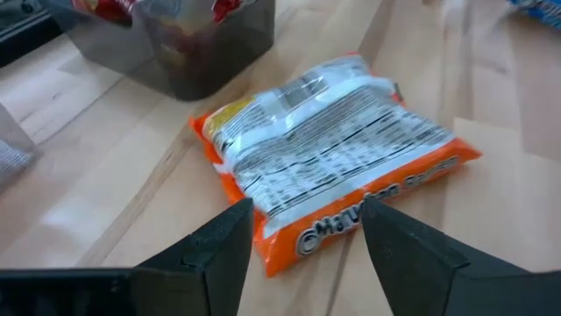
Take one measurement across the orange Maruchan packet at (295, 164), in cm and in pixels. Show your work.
True span ~ 11.7 cm
Edges: (229, 199), (403, 108)
Span in the image = sqrt((403 - 229)**2 + (199 - 108)**2) = 196 px
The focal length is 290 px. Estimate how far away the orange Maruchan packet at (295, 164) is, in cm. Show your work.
Depth = focal length * true span / span in the image = 290 * 11.7 / 196 = 17.3 cm
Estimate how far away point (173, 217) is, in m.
0.164
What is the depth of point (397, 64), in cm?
25.0
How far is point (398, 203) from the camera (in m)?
0.165
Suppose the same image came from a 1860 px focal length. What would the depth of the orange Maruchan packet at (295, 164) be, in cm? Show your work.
Depth = focal length * true span / span in the image = 1860 * 11.7 / 196 = 111.0 cm
